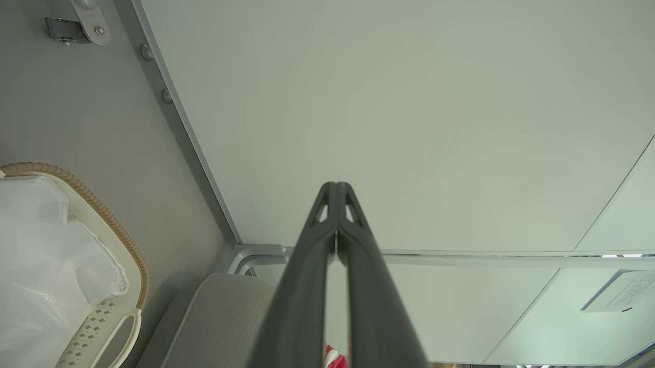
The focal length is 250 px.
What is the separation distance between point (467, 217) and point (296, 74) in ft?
1.977

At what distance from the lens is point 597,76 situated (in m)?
0.446

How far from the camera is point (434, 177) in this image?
0.645 metres

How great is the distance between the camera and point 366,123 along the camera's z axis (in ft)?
1.889

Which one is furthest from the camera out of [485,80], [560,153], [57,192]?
[560,153]

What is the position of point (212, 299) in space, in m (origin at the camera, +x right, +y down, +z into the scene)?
(-0.281, 0.284, 0.617)

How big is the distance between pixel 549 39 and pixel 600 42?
9.5 centimetres

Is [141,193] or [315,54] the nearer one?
[315,54]

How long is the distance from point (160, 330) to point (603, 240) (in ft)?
4.069

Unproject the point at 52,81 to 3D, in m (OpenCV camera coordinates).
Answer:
(-0.458, -0.170, 0.387)

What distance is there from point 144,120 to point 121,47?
0.520 ft

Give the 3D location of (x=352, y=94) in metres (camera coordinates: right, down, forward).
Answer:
(0.055, -0.194, 0.540)

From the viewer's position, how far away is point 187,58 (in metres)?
0.525

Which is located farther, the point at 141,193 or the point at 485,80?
the point at 141,193

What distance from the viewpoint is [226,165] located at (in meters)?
0.695

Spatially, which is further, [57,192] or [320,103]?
[320,103]

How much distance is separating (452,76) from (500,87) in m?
0.100

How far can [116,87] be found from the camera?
50.5 centimetres

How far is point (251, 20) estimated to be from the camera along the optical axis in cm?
47.1

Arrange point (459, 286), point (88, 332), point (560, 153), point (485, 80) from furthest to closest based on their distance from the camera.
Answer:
point (459, 286), point (560, 153), point (485, 80), point (88, 332)

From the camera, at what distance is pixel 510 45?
43.9 cm

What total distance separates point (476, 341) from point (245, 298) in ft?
3.686

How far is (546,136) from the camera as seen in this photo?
0.536m
